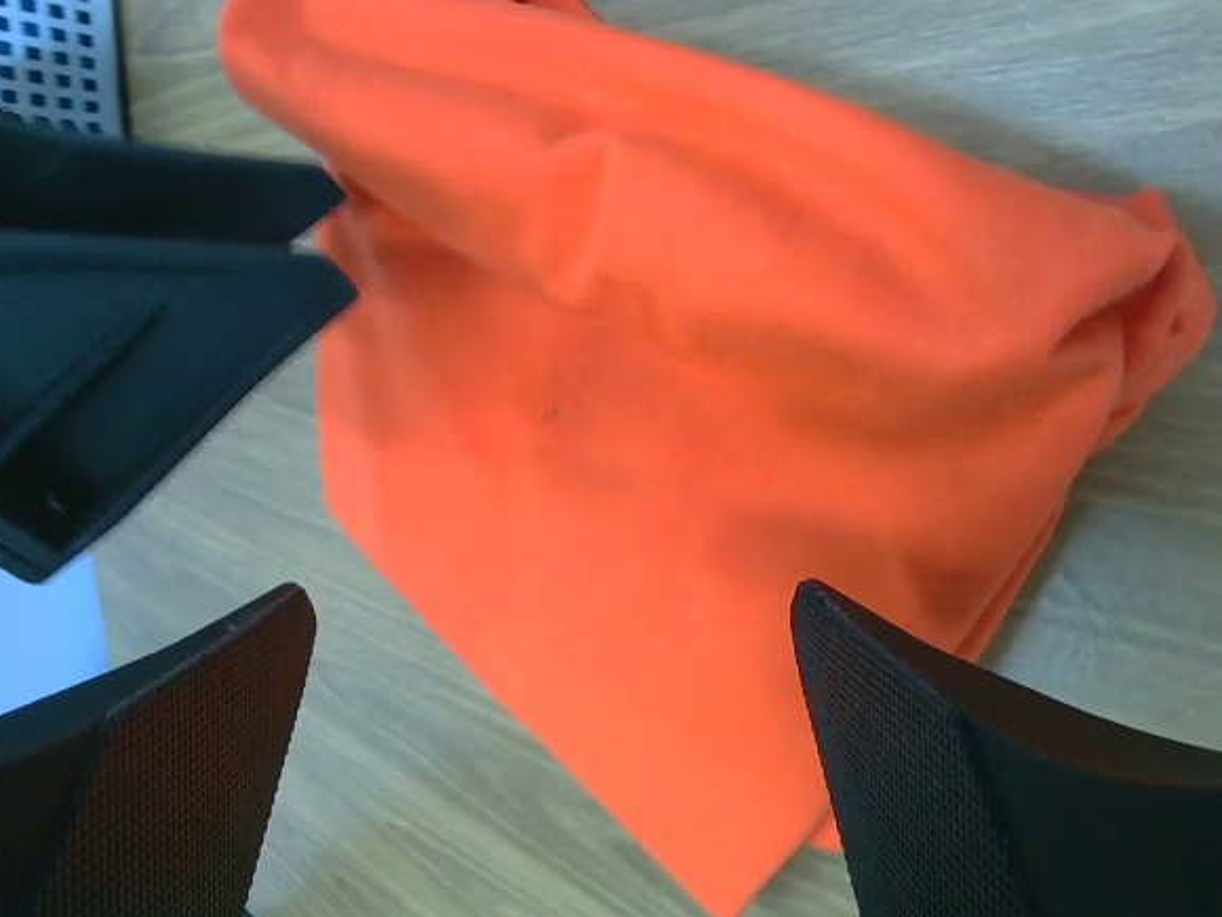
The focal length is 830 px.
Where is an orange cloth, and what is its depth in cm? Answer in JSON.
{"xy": [633, 485], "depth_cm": 22.4}
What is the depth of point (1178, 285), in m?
0.129
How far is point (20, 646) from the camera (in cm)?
70.6
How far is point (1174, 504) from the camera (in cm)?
16.0
